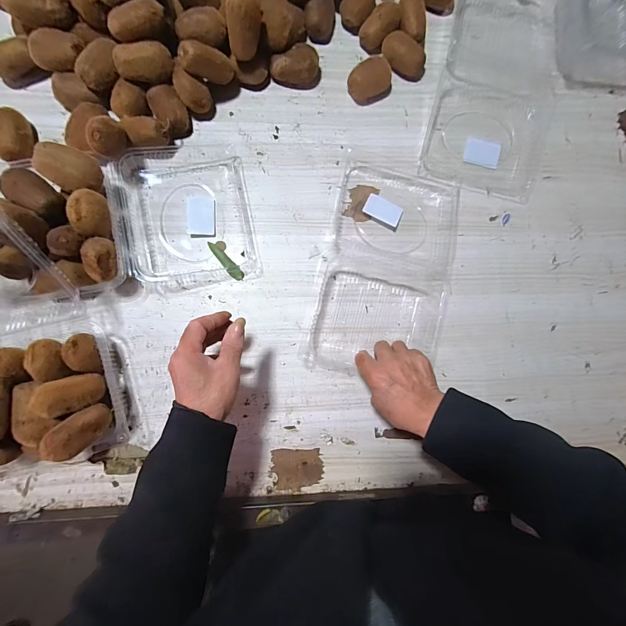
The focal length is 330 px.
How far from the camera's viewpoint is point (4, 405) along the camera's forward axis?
1.301ft

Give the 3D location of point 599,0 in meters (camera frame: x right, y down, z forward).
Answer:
(0.506, -0.552, 0.576)

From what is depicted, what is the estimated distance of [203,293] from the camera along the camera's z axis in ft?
1.657

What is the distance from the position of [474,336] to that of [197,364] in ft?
1.392

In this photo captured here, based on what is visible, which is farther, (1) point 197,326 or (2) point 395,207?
(2) point 395,207

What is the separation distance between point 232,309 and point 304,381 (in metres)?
0.157

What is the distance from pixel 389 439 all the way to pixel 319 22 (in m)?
0.665

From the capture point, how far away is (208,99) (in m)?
0.496

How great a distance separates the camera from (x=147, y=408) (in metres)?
0.486

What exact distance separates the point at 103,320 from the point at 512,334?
64.1 cm

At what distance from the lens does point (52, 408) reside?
1.265ft

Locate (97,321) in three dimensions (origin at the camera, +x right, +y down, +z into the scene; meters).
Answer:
(-0.321, 0.013, 0.486)

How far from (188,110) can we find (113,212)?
196mm

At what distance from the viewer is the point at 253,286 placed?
0.509 meters

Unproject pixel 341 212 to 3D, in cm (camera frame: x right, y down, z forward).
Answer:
(4.6, -16.2, 52.6)

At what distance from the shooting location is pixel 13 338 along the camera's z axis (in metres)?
0.484

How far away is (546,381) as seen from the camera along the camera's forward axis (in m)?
0.528

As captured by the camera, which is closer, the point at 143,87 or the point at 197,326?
the point at 197,326

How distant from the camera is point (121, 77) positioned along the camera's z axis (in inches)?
18.15

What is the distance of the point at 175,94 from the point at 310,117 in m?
0.206

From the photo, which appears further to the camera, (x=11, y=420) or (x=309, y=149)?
(x=309, y=149)
